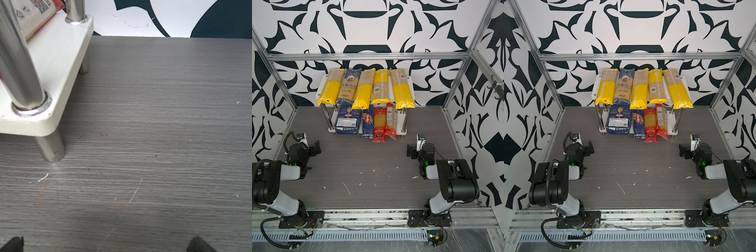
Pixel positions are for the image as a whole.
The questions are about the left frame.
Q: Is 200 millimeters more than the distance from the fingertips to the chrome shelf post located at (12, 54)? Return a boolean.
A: true
